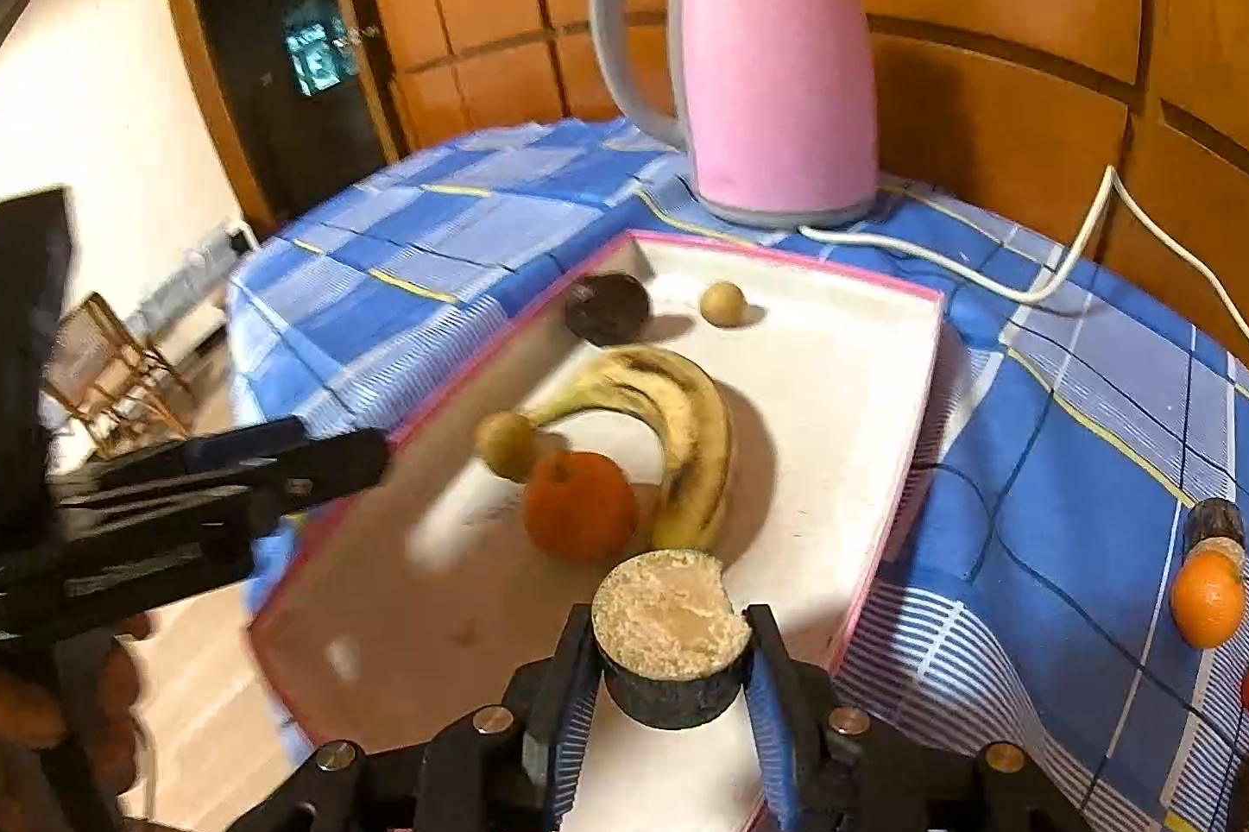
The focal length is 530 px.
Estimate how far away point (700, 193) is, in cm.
36.3
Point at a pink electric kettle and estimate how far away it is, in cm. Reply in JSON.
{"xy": [769, 52], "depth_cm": 24.5}
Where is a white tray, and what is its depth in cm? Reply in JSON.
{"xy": [405, 613], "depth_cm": 18.5}
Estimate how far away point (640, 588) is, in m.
0.111
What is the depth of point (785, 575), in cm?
17.9
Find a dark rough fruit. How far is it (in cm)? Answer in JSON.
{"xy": [606, 309], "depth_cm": 24.9}
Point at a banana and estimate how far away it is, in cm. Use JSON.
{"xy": [659, 387], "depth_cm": 20.9}
